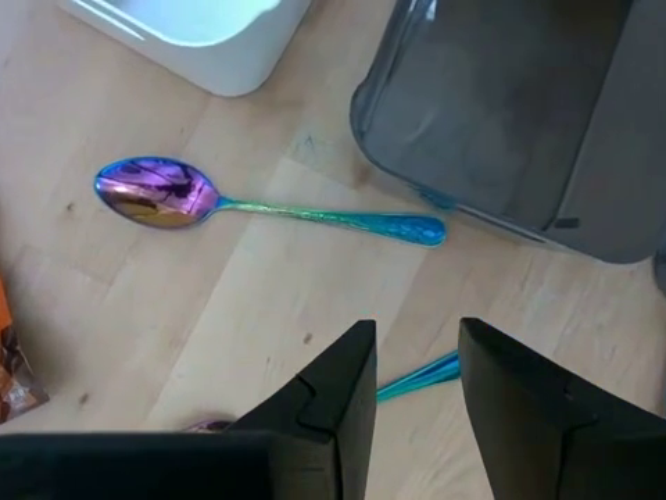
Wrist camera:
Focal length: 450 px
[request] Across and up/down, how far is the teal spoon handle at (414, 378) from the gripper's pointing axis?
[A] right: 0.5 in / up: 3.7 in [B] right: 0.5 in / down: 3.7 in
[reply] [B] right: 0.5 in / down: 3.7 in
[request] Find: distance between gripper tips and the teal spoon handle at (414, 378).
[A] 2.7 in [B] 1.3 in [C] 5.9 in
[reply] [C] 5.9 in
